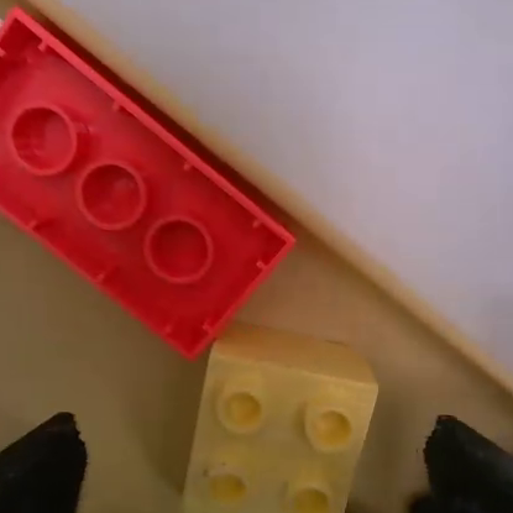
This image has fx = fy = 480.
What's the lateral misalignment of the block at (287,398) relative to the jaws? Measure in cm.
0.7 cm to the right, more or less.

Can you tell how far the block at (287,398) is from the camera? Measure in cm.
I'd estimate 9.1 cm.

